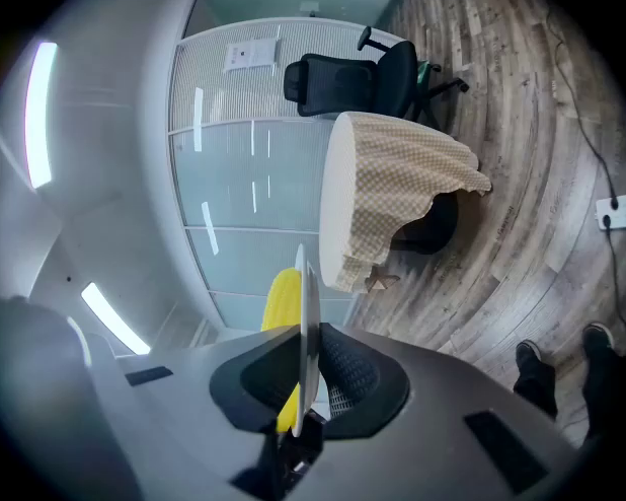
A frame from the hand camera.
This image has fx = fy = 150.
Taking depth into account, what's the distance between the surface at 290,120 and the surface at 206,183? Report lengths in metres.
1.02
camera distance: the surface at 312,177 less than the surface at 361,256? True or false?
false
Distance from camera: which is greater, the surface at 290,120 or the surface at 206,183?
surface at 206,183
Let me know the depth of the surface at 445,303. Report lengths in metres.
0.72
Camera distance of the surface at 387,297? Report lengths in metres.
1.40
